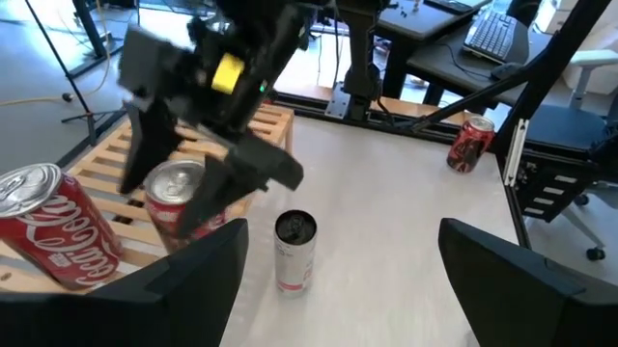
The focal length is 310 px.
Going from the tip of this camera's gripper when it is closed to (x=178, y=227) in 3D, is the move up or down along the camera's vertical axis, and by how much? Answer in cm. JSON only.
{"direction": "down", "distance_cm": 2.1}

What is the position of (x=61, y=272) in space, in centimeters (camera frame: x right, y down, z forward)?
(-22.2, 8.5, 27.4)

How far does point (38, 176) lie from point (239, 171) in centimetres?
16.4

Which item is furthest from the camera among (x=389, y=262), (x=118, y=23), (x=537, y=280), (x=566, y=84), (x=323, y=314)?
(x=118, y=23)

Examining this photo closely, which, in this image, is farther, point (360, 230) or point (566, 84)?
point (566, 84)

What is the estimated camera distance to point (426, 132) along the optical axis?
80.2 centimetres

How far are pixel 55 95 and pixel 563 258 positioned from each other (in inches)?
130.27

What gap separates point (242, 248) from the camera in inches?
4.00

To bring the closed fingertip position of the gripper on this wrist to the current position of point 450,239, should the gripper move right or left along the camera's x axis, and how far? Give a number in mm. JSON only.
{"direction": "right", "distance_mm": 33}

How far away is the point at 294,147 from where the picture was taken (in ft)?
2.439

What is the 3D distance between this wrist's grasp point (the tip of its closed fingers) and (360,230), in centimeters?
49.4

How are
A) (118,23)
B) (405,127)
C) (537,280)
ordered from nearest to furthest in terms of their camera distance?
(537,280) < (405,127) < (118,23)

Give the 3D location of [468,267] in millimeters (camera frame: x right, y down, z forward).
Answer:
(44, 25, 87)

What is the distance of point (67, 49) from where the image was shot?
8.325 feet

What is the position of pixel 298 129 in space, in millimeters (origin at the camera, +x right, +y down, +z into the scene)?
(-33, -120, 796)

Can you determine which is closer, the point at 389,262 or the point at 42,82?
the point at 389,262

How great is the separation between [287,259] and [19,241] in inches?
10.41

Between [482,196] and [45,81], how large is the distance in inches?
115.73

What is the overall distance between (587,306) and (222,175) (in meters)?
0.207

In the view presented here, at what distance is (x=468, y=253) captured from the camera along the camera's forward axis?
8.7 centimetres

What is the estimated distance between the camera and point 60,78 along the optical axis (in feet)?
7.617

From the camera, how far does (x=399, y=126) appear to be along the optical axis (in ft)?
2.626

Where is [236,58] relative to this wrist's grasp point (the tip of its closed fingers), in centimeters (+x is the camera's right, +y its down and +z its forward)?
(-6.4, -10.3, 11.0)

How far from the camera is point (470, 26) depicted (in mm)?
1137

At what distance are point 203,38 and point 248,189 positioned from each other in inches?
4.37

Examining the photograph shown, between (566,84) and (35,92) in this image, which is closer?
(35,92)

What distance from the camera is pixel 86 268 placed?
11.06 inches
